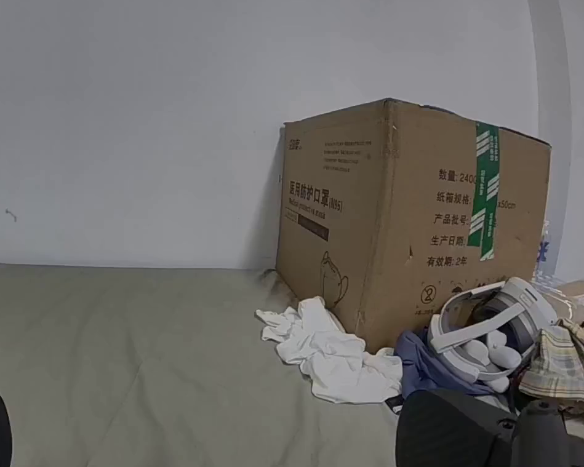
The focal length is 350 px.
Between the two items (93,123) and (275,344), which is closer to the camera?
(275,344)

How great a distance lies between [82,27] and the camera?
85.6cm

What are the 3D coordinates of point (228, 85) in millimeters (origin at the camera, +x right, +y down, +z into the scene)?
(-189, -483, 1061)

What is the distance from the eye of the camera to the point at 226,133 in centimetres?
109.3

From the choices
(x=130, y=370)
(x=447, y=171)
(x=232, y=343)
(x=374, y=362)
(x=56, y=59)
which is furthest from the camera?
(x=56, y=59)

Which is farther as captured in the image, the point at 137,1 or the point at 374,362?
the point at 137,1

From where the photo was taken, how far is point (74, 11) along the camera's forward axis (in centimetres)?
83.2

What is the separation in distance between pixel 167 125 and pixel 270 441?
3.093ft

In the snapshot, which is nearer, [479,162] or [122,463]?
[122,463]

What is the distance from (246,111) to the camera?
1099 millimetres

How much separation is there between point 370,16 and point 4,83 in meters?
1.341

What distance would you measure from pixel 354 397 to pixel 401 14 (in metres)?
1.360

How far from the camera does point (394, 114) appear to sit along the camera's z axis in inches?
22.81

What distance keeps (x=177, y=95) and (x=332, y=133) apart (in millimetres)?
541

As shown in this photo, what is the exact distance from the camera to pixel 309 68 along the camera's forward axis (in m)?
1.138

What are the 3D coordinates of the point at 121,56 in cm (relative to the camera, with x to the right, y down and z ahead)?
(-51.3, -57.4, 92.4)

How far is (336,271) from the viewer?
77.4cm

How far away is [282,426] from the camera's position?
46.2cm

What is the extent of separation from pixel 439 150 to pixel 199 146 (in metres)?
0.739

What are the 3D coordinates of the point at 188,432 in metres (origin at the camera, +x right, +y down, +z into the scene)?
(-0.127, 0.274, 0.415)

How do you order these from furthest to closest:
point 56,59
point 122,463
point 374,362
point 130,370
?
point 56,59 > point 374,362 > point 130,370 > point 122,463

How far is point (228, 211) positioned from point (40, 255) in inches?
26.31

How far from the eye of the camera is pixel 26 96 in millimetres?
840
